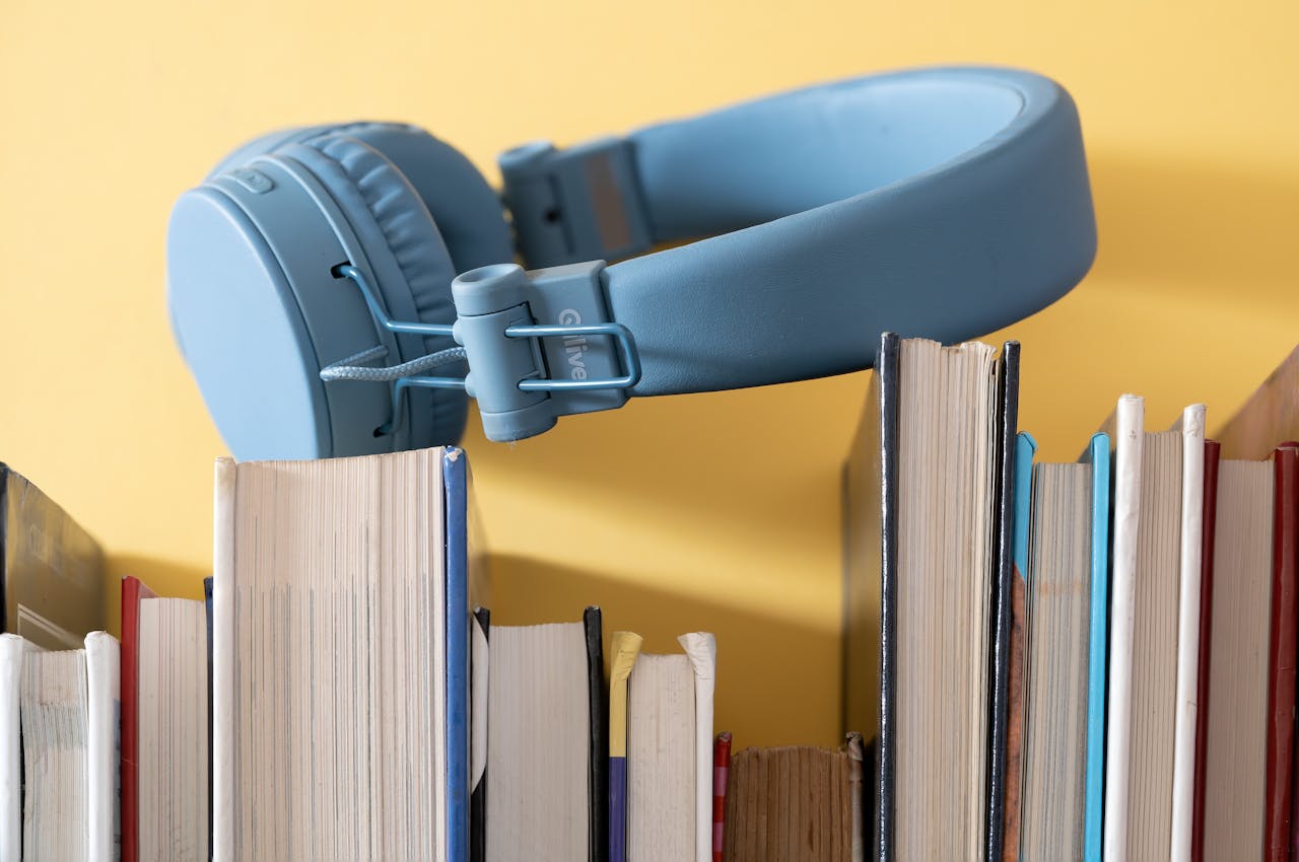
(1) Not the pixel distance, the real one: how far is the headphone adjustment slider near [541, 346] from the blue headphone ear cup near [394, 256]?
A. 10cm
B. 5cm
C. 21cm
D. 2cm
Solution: B.
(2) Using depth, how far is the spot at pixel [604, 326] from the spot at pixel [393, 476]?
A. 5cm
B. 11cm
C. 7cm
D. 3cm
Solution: A.
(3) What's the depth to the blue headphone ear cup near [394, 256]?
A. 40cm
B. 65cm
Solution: A.
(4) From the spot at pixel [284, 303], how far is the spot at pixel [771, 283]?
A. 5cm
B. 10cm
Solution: B.
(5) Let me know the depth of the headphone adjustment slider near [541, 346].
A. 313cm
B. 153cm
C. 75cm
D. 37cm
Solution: D.
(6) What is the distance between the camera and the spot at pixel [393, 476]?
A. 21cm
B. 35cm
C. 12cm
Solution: B.
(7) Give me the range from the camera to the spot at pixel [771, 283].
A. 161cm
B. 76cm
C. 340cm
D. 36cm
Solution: D.
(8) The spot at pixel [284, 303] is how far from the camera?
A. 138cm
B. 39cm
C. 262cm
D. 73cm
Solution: B.
